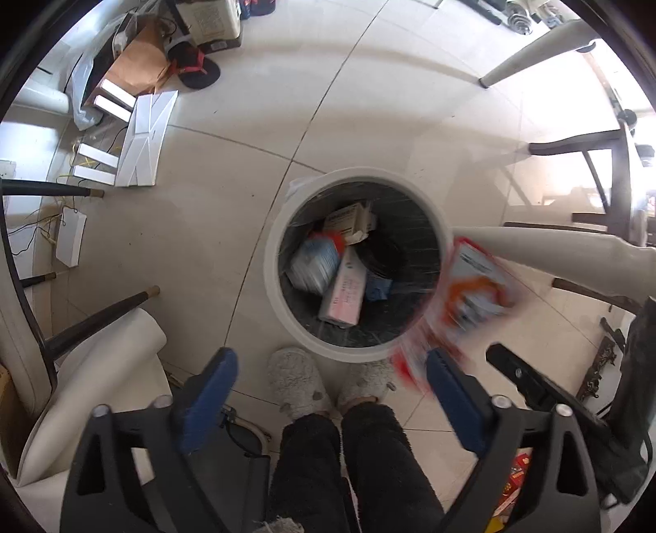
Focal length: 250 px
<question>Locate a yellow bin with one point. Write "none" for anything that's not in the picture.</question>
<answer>none</answer>
<question>the depth at pixel (350, 403), in centimeters?</question>
<answer>53.4 centimetres</answer>
<question>For this image, determine the depth of pixel (315, 488). Answer in centimeters.</question>
<answer>30.3 centimetres</answer>
<question>Point to a white bin. Write "none" for anything that's not in the picture.</question>
<answer>(283, 229)</answer>
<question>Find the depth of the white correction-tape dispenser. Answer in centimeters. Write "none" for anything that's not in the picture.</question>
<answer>none</answer>
